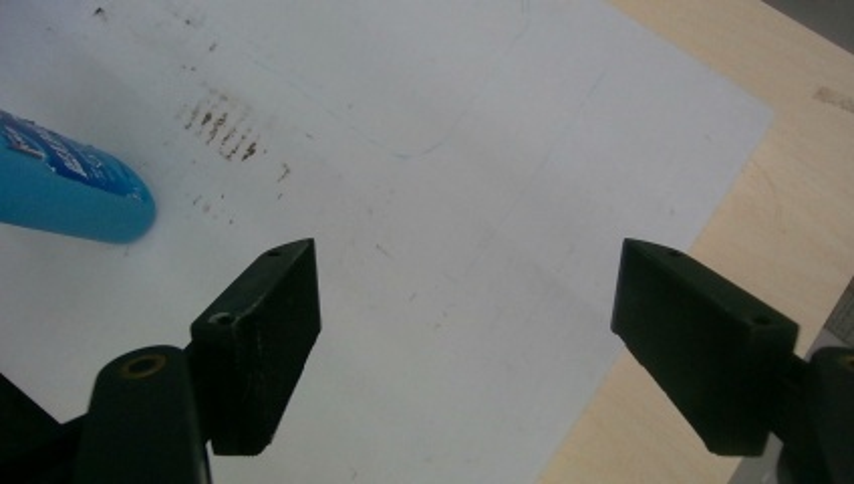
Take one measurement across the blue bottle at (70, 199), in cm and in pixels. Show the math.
True size ≈ 5.8 cm
Endpoints: (64, 232), (81, 145)
Apparent size = √((81 − 64)² + (232 − 145)²) = 89 px
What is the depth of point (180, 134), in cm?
34.3
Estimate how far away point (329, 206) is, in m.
0.33
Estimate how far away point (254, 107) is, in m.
0.34
